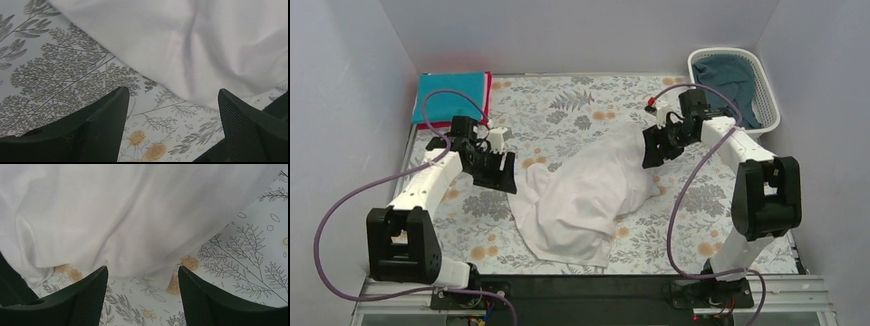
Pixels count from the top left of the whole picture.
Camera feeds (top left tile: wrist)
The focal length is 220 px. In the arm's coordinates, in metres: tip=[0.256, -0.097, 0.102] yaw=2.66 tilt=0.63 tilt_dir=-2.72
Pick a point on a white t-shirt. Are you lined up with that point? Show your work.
White t-shirt: pixel (222, 13)
Spot straight below the gripper: (137, 51)
Offset right in the picture ≈ 0.101 m
Offset up in the picture ≈ 0.033 m
Picture right, in the arm's axes = (cos(yaw), sin(yaw)) = (cos(2.66), sin(2.66)) = (-0.886, 0.463)
Picture up, in the arm's axes = (-sin(yaw), cos(yaw)) = (-0.463, -0.886)
Move = offset right × picture right + offset up × picture up = 0.101 × (-0.886, 0.463) + 0.033 × (-0.463, -0.886) = (-0.105, 0.018) m
New position = tip + move = (0.256, -0.097) + (-0.105, 0.018) = (0.151, -0.079) m
Length of the move = √((-0.105)² + 0.018²) = 0.107 m
Lined up (within 0.02 m)? 0.107 ≥ 0.02, so no
